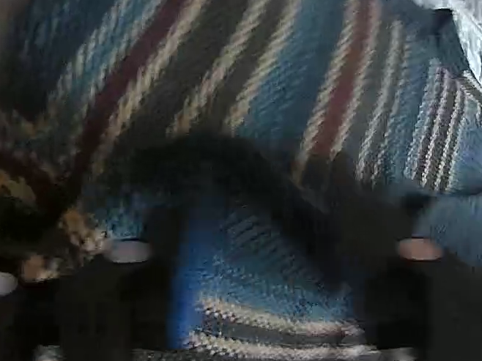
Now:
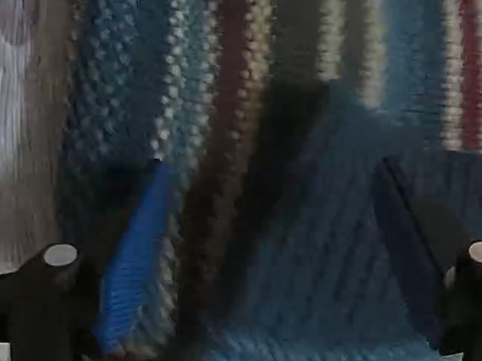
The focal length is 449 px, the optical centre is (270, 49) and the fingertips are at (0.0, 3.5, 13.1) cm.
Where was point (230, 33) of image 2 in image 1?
out of view
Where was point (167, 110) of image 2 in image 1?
out of view
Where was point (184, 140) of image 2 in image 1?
[124, 31]
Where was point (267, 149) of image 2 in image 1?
[167, 84]
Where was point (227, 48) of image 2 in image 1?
out of view
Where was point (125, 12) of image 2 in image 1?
out of view
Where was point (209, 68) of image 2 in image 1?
out of view
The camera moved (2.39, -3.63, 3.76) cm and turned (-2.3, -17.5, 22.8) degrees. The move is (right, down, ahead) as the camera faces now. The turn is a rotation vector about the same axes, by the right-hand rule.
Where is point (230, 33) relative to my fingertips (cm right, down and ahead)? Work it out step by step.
In image 1: out of view, so can't triangulate
Depth ≈ 15.5 cm
Right of the camera = (x - centre x) × depth / focal length = (230 - 270) × 15.5 / 449 = -1.4 cm
Down from the camera = (y - centre y) × depth / focal length = (33 - 49) × 15.5 / 449 = -0.6 cm
From the fingertips = (right, down, depth) - fingertips = (-1.4, -0.6, 15.5) - (0.0, 3.5, 13.1) = (-1.4, -4.1, 2.4) cm
Between the fingers? no
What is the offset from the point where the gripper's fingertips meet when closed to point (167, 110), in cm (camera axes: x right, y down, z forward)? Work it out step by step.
In image 1: out of view, so can't triangulate
Depth ≈ 13.8 cm
Right of the camera = (x - centre x) × depth / focal length = (167 - 270) × 13.8 / 449 = -3.2 cm
Down from the camera = (y - centre y) × depth / focal length = (110 - 49) × 13.8 / 449 = 1.9 cm
From the fingertips = (right, down, depth) - fingertips = (-3.2, 1.9, 13.8) - (0.0, 3.5, 13.1) = (-3.2, -1.6, 0.7) cm
Between the fingers? maybe
